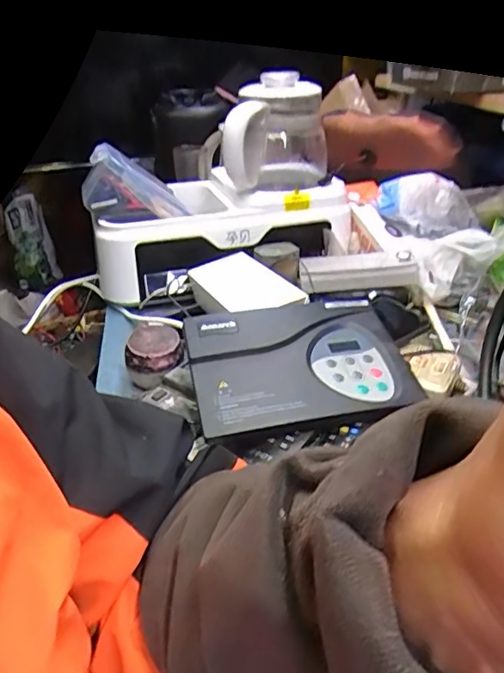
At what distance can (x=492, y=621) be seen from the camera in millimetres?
110

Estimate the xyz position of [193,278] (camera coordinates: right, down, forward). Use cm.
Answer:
(-7.5, -7.5, 68.1)

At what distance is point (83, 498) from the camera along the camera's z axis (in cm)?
24.3

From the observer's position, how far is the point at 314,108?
0.666 m

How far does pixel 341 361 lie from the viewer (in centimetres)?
49.4

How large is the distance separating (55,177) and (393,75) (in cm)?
142.3

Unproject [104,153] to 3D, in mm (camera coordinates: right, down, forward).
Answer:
(-189, -234, 679)

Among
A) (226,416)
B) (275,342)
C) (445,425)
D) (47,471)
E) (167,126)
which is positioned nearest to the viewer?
(445,425)

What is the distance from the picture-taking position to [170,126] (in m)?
1.058

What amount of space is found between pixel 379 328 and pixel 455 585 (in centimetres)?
42.0

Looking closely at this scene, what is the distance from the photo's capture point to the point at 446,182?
2.125 feet

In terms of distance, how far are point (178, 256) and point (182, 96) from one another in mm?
547

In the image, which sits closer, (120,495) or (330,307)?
(120,495)

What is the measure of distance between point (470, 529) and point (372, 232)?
68.3 cm

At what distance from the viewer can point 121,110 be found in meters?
1.448

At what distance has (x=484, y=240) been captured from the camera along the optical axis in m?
0.641

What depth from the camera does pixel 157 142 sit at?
3.595 ft

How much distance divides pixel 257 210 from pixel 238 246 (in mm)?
56

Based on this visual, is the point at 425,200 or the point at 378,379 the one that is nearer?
the point at 378,379

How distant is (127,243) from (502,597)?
0.645 m

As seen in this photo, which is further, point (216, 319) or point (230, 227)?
point (230, 227)

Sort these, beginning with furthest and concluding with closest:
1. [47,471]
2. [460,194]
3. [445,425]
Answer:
1. [460,194]
2. [47,471]
3. [445,425]

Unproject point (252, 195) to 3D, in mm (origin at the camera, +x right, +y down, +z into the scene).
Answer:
(1, -188, 710)
